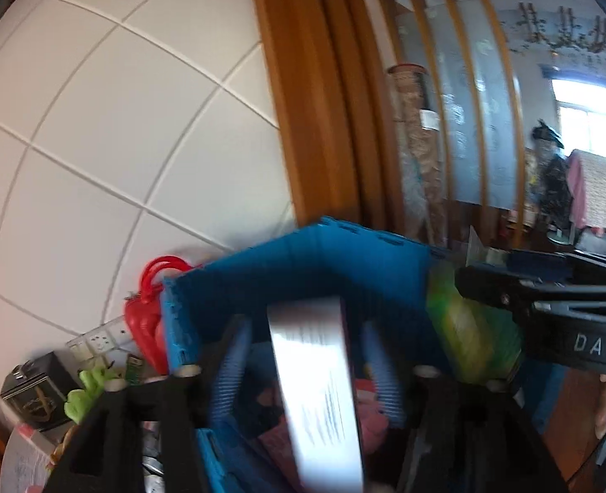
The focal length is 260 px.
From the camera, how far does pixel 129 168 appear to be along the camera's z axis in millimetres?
538

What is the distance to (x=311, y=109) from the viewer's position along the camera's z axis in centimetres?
70.7

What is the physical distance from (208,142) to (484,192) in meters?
1.270

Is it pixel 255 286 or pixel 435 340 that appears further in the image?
pixel 255 286

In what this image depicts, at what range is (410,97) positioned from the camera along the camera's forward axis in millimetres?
944

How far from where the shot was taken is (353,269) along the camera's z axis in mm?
558

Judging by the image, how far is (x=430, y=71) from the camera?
1.001 m

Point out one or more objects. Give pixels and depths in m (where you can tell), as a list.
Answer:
- dark box (37, 386)
- white medicine box (317, 395)
- white tiled wall (116, 160): 0.511 m
- blue crate (313, 265): 0.629 m
- green toy (84, 394)
- red plastic basket (150, 311): 0.512 m

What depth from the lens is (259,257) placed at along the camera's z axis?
0.557 metres

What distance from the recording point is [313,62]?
2.117 feet

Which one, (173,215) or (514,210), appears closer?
(173,215)

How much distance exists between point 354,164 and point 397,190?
273mm

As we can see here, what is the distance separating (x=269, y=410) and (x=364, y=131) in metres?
0.851

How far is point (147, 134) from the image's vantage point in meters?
0.544

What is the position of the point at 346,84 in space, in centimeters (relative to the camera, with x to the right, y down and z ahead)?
(14.1, -53.6, 72.2)

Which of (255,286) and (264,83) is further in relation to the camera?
(264,83)

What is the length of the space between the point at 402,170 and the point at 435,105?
447mm

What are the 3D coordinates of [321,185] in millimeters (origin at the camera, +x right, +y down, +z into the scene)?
(58, -191, 790)
